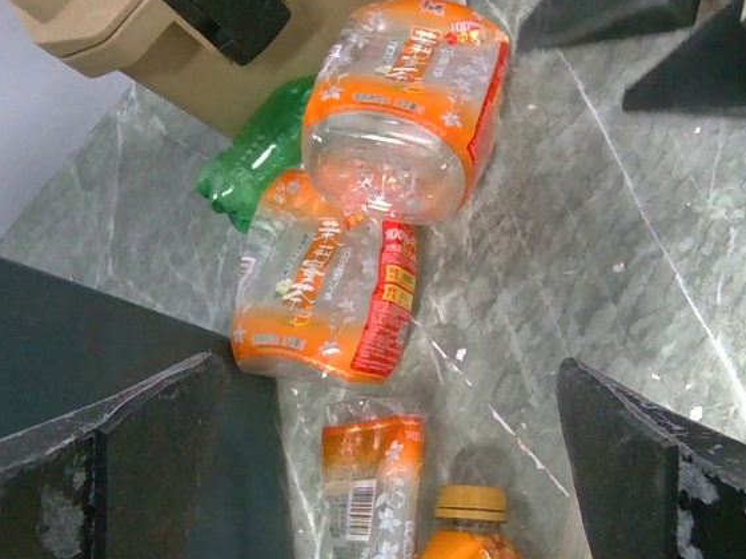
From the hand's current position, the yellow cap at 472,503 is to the right.
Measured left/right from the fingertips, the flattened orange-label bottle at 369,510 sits 0.02m left.
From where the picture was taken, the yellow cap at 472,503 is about 0.31m away.
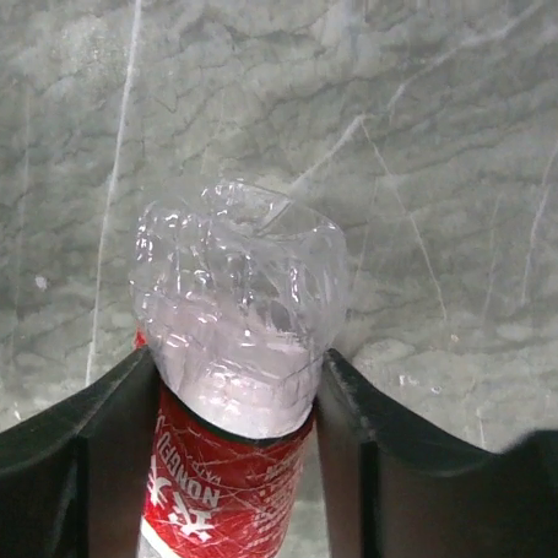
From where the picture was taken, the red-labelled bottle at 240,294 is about 0.15m away.
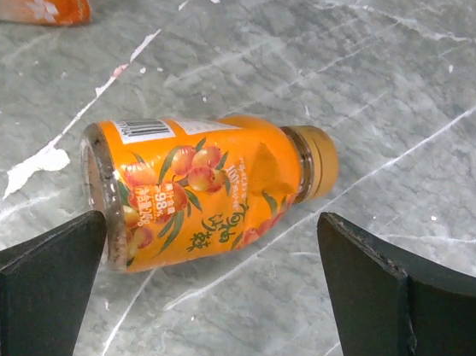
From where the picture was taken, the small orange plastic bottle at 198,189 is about 0.14m away.
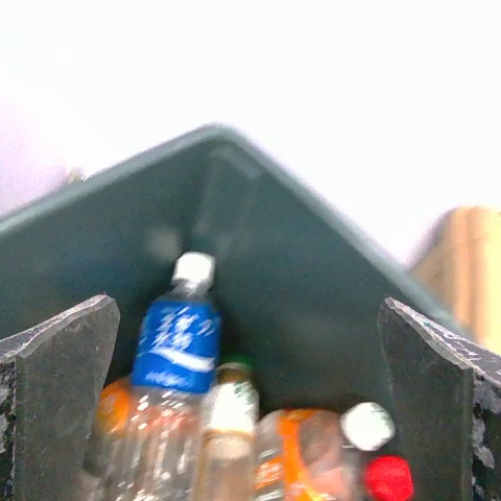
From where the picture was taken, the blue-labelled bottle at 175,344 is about 0.35m away.
